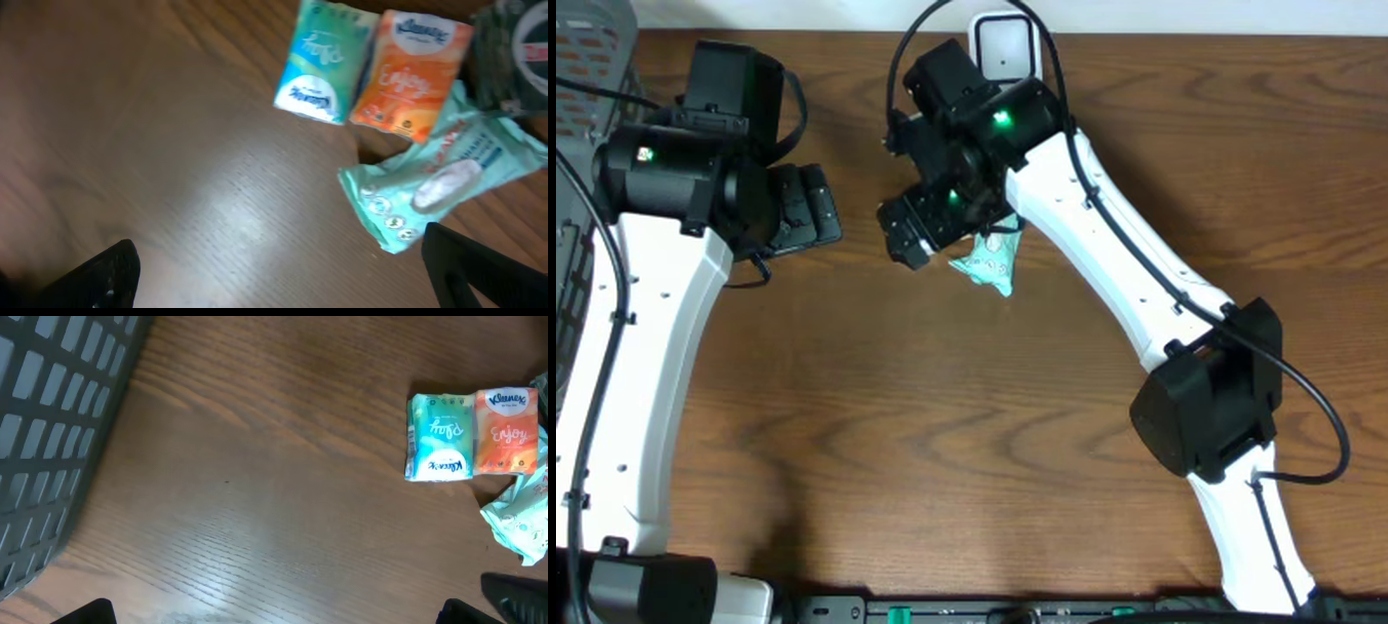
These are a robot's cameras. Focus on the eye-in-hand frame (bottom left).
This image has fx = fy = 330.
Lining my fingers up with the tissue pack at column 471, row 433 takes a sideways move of 16.9 cm right.
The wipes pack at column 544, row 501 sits 29.7 cm from the gripper's fingertips.
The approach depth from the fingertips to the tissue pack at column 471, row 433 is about 20.9 cm.
